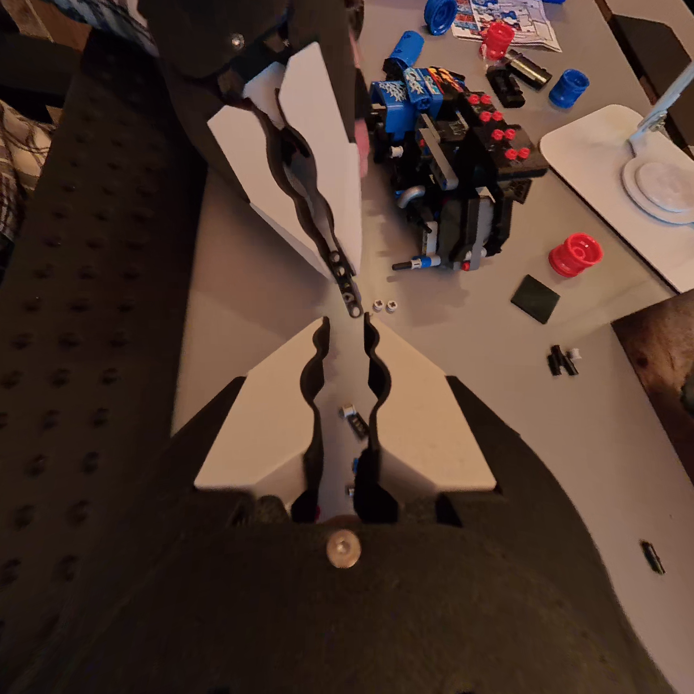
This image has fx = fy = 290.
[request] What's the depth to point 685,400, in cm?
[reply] roughly 20.1 cm
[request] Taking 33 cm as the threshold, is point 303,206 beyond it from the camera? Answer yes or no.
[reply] no
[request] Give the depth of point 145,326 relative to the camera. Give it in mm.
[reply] roughly 172 mm
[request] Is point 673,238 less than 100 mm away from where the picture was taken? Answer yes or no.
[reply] no
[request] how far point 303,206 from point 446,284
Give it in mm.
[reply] roughly 129 mm
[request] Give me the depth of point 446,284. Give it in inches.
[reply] roughly 9.2 in
